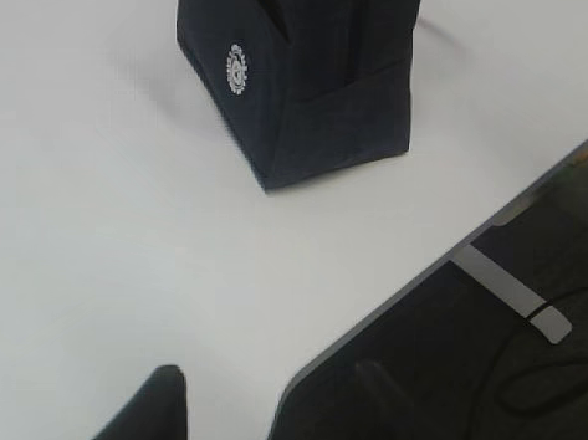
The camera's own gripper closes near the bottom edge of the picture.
Side of the bag located at (300,52) with respect to the end effector: left or right?
=> right
What vertical offset, in the gripper frame, lies between the bag located at (300,52) and the gripper's approach axis? Round it.
=> up: 5 centimeters
What is the remaining forward travel for the fingers to reach the bag located at (300,52)? Round it.
=> 30 centimeters
